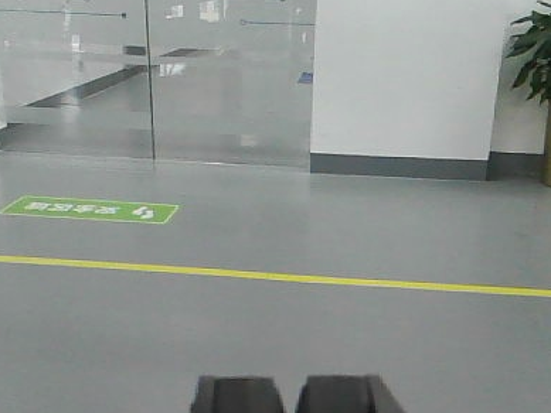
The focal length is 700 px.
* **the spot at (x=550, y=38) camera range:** 11.3 ft
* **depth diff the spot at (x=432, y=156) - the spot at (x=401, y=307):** 5.0 ft
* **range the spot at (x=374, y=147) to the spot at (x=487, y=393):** 7.2 ft
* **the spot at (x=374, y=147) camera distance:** 12.5 ft
